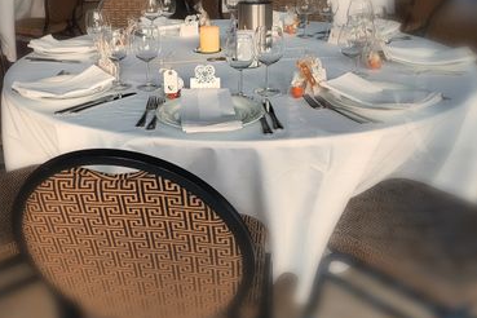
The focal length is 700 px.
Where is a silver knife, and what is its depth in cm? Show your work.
Location: (93, 104)
Opposite edges: (53, 114), (135, 92)
Apparent span = √((135 − 53)² + (114 − 92)²) = 85 px
Physical span ≈ 21.0 cm
Depth = focal length × physical span / apparent span = 700 × 21.0 / 85 = 172.9 cm
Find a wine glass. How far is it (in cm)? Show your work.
Location: (269, 53)
Opposite edges: (268, 96), (272, 27)
Apparent span = √((272 − 268)² + (96 − 27)²) = 69 px
Physical span ≈ 19.3 cm
Depth = focal length × physical span / apparent span = 700 × 19.3 / 69 = 195.8 cm
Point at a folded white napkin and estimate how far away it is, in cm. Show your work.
Location: (380, 93)
Opposite edges: (322, 84), (440, 100)
Apparent span = √((440 − 322)² + (100 − 84)²) = 119 px
Physical span ≈ 28.6 cm
Depth = focal length × physical span / apparent span = 700 × 28.6 / 119 = 168.2 cm
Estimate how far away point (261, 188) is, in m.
1.596
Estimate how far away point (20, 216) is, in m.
1.300
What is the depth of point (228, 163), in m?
1.565
